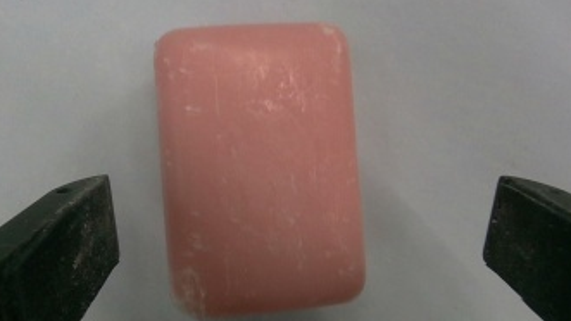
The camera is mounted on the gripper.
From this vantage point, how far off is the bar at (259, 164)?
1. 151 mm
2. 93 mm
2. 93 mm
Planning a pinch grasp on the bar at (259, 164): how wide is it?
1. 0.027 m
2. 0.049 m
2. 0.049 m
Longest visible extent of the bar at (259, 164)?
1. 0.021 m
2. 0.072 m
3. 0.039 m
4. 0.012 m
2. 0.072 m
